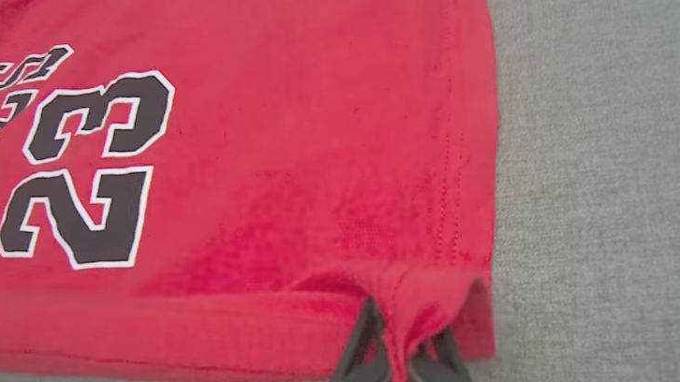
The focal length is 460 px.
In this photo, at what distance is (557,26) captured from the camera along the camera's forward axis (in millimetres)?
172

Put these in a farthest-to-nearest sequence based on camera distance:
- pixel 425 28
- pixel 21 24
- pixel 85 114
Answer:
pixel 21 24
pixel 85 114
pixel 425 28

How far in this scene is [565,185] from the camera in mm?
143

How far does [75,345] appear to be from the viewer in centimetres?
16.6

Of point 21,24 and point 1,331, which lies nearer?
point 1,331

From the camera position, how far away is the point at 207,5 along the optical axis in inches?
9.37

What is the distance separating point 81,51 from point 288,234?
0.555 ft

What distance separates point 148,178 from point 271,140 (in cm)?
5.6

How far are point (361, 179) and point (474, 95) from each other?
5.0 cm

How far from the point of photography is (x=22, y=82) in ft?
0.876

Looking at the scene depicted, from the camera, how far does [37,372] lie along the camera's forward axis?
0.181 m

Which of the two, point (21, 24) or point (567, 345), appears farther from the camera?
point (21, 24)

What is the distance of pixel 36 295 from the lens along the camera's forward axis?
0.185 meters

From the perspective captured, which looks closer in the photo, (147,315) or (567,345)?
(567,345)

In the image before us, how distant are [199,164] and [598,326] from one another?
156mm

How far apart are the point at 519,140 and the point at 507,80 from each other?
26 millimetres

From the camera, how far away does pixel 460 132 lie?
0.160m

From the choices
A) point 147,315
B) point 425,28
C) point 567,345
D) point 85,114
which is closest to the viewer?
point 567,345

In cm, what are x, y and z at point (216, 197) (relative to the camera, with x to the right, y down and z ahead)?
(-4.6, 0.3, 18.2)

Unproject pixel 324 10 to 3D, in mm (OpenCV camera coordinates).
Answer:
(-5, -73, 203)

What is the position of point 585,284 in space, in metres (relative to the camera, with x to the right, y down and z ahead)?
(0.073, 0.027, 0.128)

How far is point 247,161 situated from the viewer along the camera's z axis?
0.184 meters

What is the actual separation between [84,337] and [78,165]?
0.275 ft
